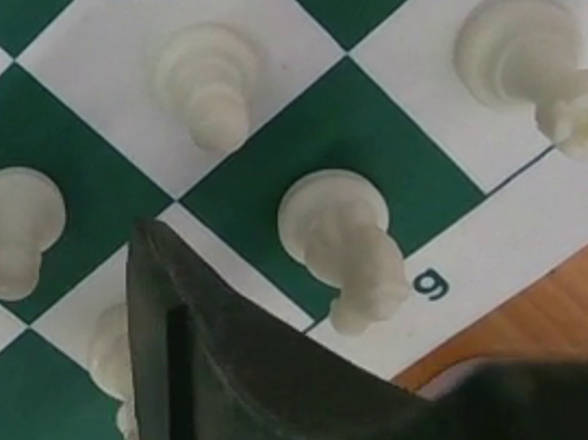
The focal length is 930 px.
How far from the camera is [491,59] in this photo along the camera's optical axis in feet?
0.49

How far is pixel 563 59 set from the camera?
147 mm

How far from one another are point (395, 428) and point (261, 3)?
107mm

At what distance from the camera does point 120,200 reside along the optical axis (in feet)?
0.52

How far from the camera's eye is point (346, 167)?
0.16 m

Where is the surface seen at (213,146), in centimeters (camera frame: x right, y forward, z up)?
(-1.1, 13.2, 1.0)

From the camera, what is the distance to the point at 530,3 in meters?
0.15

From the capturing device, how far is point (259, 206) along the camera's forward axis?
0.16 meters

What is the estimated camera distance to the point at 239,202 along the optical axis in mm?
162

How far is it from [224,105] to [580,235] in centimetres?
7.6

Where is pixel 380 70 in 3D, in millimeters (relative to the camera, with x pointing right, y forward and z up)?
(13, 154, 24)

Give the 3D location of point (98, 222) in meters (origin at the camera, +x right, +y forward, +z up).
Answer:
(-0.033, 0.158, -0.001)

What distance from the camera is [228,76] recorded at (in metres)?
0.14

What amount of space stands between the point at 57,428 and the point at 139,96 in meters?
0.07

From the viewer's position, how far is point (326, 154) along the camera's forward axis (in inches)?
6.31

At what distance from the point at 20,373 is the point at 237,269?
46 mm
